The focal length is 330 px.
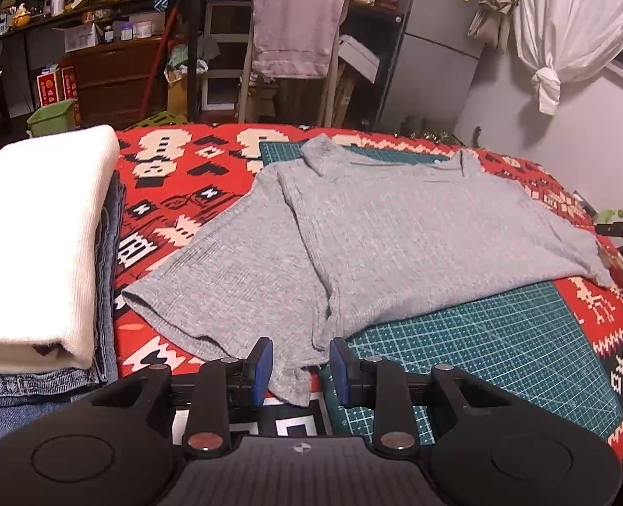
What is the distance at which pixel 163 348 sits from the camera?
18.5 cm

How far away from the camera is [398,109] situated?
156.0 cm

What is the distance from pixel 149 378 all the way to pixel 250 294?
0.470ft

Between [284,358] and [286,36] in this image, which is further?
[286,36]

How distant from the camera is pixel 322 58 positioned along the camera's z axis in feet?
3.263

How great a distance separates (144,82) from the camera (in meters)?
1.268

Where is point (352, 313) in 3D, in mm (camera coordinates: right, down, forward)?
(27, 40, 210)

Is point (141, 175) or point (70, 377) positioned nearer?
point (70, 377)

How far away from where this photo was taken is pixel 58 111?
3.547ft

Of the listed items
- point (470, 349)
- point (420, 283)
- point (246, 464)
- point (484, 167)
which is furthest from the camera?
point (484, 167)

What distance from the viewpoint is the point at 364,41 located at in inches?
54.18

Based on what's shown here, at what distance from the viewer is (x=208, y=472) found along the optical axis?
4.6 cm

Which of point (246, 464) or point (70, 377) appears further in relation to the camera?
point (70, 377)

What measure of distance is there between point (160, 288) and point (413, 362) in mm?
183

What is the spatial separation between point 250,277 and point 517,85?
69.36 inches

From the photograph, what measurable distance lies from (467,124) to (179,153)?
6.107ft

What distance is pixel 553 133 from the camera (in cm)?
114.0

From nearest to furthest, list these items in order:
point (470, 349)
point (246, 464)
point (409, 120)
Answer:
point (246, 464) < point (470, 349) < point (409, 120)

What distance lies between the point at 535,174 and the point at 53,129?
1.800 metres

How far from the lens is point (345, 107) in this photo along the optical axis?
63.68 inches

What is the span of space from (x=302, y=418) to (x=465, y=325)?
15.3 cm

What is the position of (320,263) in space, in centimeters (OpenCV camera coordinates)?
(0.7, 0.8, 24.8)

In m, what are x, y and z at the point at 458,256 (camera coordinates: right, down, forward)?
(0.141, 0.002, 0.292)
